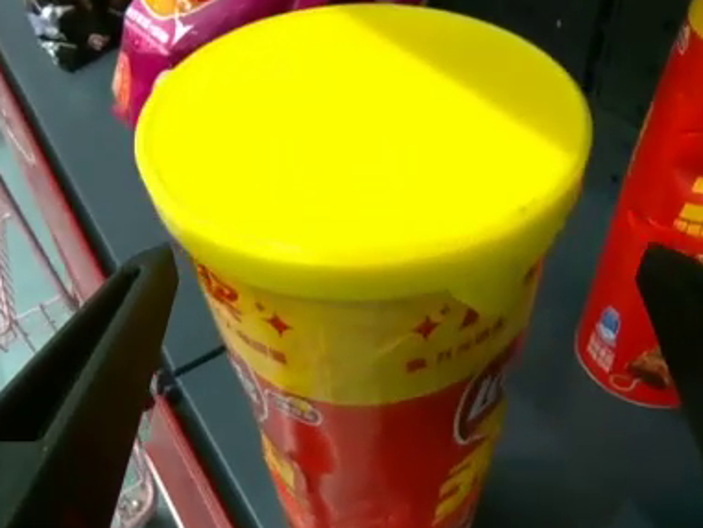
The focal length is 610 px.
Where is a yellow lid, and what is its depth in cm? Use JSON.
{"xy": [362, 139], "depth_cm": 8.7}
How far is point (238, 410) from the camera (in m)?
0.30
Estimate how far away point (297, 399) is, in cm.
10.4
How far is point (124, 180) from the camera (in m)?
0.43
